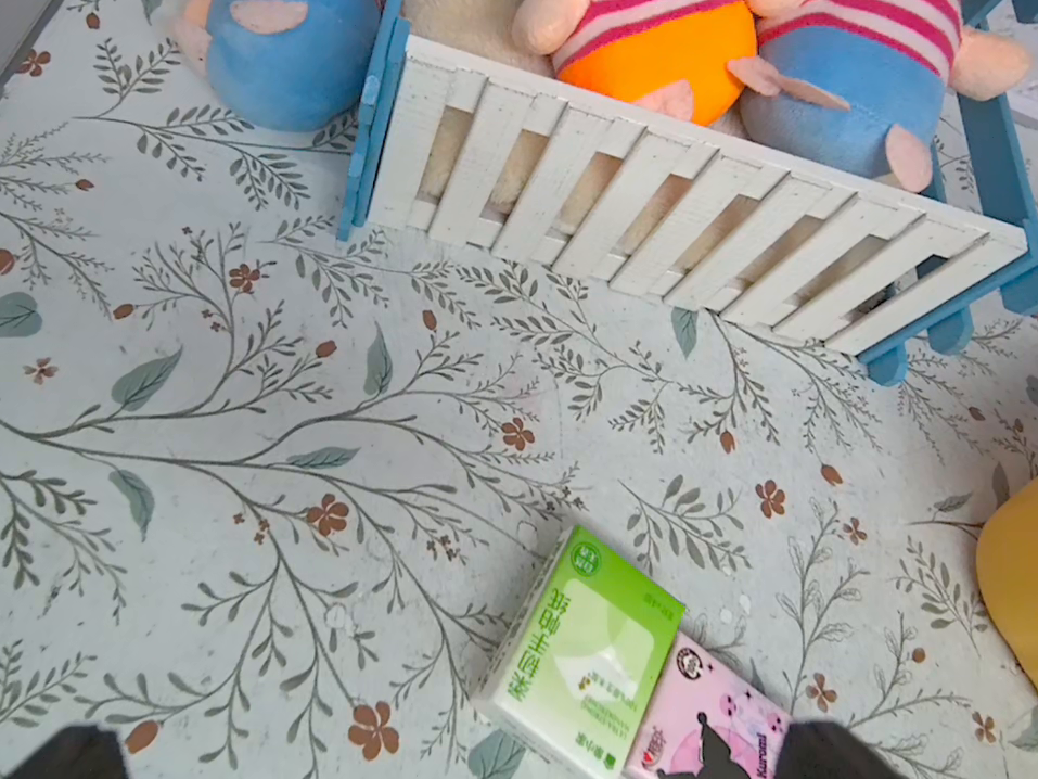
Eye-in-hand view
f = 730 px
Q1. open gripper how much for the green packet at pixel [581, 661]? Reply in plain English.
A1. The real width of the green packet at pixel [581, 661] is roughly 5 centimetres.

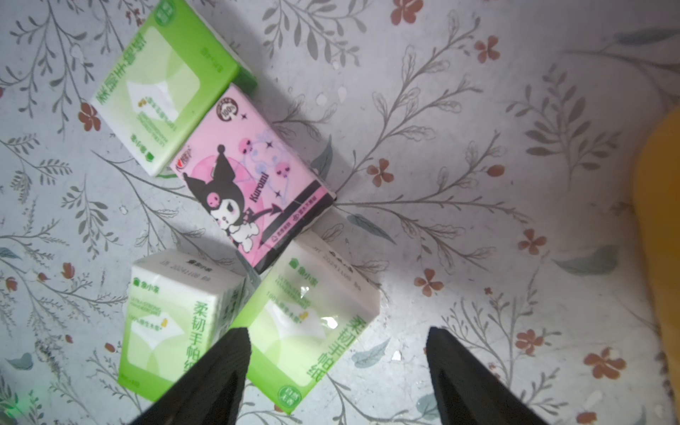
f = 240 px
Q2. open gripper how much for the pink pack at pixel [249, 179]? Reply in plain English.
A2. The real width of the pink pack at pixel [249, 179] is roughly 7 centimetres.

